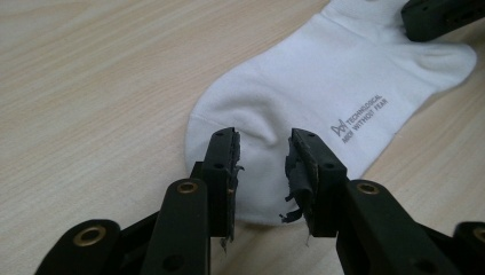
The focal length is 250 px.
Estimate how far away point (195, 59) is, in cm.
13.9
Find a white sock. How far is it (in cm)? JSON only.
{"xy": [339, 84], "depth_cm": 14.0}
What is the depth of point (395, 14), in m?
0.168
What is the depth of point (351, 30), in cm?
16.1
